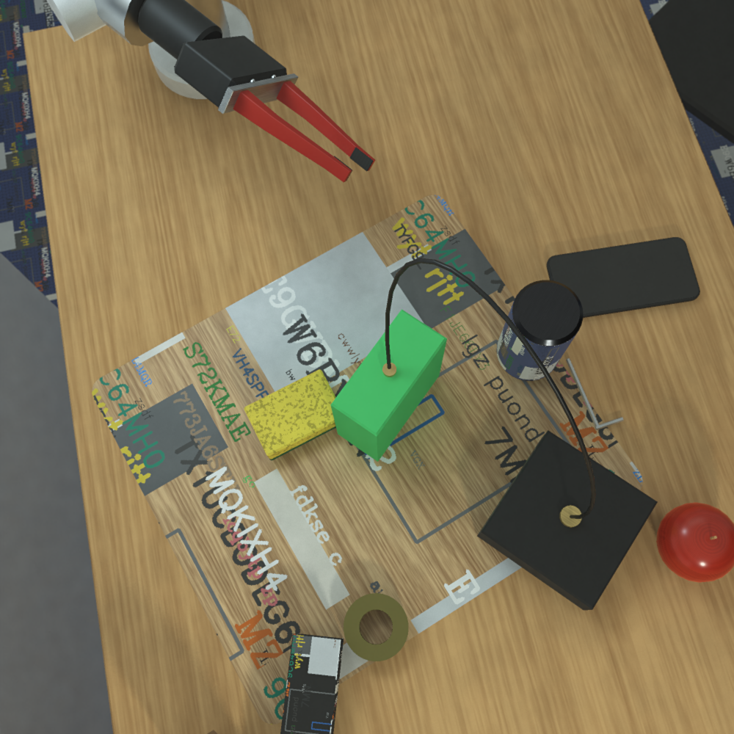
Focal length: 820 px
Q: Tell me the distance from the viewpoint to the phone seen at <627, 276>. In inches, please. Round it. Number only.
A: 35
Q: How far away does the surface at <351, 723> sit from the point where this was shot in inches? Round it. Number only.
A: 30
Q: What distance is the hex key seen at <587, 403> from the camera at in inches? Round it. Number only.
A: 34
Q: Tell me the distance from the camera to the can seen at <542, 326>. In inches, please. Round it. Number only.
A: 30
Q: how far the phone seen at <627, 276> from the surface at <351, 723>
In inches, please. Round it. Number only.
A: 21
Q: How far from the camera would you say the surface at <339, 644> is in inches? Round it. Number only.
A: 30
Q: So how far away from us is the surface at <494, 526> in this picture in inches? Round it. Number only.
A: 31
